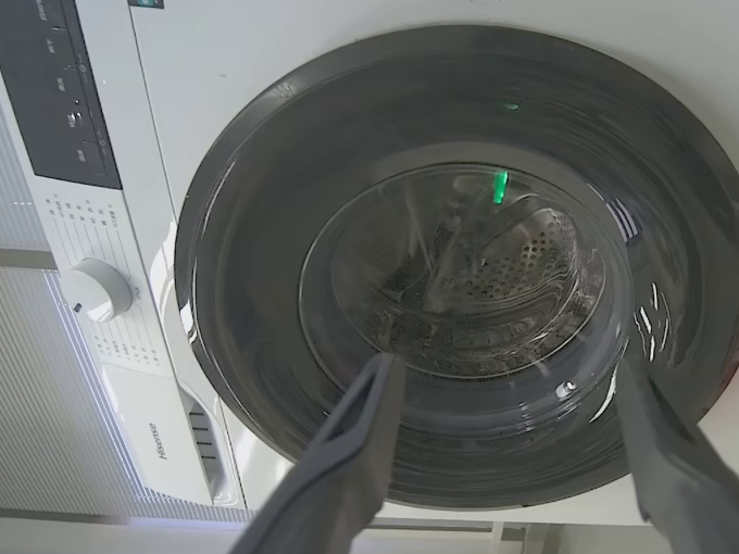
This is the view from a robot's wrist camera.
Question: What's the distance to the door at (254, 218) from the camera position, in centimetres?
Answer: roughly 40.5 centimetres

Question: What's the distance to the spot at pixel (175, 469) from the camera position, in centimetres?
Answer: roughly 60.3 centimetres

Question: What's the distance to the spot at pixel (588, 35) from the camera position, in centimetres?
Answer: roughly 32.6 centimetres

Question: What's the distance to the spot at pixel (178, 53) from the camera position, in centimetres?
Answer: roughly 38.7 centimetres

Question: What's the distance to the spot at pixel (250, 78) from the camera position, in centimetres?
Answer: roughly 38.6 centimetres

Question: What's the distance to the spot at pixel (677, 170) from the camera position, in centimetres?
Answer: roughly 31.8 centimetres

